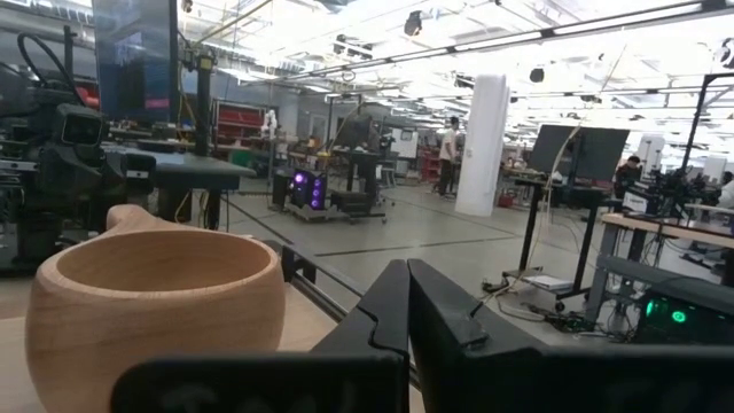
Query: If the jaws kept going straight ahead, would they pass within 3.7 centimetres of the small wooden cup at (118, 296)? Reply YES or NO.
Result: NO
